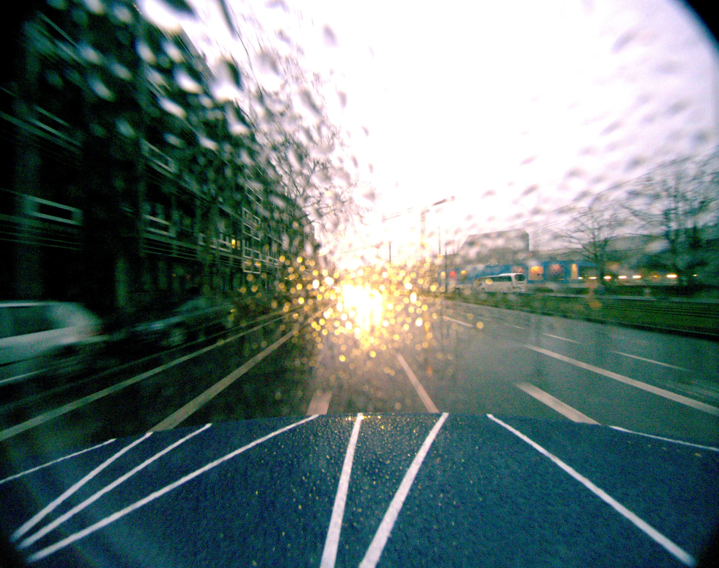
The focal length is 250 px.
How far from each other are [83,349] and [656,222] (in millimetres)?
49476

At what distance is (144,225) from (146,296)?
13.8 feet

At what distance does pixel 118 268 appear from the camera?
43.1 ft

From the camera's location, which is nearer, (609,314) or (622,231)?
(609,314)

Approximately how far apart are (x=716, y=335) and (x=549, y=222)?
26.9 ft

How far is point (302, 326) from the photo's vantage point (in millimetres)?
10963

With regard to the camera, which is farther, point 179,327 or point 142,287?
point 142,287

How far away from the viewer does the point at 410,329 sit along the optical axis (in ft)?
30.1

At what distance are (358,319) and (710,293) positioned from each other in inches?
1555

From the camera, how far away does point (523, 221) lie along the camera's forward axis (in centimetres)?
1402

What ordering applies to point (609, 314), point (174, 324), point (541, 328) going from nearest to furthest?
point (174, 324) < point (609, 314) < point (541, 328)

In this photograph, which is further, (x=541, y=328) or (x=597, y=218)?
(x=597, y=218)

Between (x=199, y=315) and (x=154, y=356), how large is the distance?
1.73m

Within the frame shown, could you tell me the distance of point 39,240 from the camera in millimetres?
11059

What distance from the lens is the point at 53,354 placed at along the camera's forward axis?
4091mm

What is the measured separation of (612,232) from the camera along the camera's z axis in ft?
104

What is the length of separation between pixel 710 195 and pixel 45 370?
161 ft

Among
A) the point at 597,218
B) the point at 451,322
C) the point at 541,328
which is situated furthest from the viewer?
the point at 597,218

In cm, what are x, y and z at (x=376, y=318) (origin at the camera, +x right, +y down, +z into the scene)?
(76, 158, 1266)

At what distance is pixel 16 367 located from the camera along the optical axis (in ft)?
12.0

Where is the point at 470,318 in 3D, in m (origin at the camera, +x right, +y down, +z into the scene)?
(5.09, 1.46, 11.78)

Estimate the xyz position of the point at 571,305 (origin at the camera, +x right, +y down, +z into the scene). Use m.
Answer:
(13.14, 1.16, 15.77)

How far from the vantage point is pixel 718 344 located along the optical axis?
590 cm
